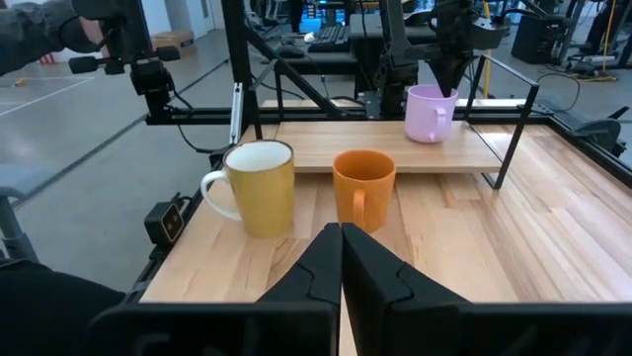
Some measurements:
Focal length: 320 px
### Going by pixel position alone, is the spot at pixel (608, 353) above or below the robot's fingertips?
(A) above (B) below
B

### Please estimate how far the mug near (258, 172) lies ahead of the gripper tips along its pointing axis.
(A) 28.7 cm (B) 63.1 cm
A

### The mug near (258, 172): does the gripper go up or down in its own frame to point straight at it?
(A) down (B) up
A

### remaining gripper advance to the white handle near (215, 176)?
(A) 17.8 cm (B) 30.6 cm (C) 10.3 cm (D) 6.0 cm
B

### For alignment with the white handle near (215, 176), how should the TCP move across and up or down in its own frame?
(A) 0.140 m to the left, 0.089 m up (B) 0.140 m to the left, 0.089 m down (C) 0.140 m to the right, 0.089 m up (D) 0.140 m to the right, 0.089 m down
B

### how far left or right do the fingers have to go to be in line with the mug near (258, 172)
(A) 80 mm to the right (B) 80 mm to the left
B

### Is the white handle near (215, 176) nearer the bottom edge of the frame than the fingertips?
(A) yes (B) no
B

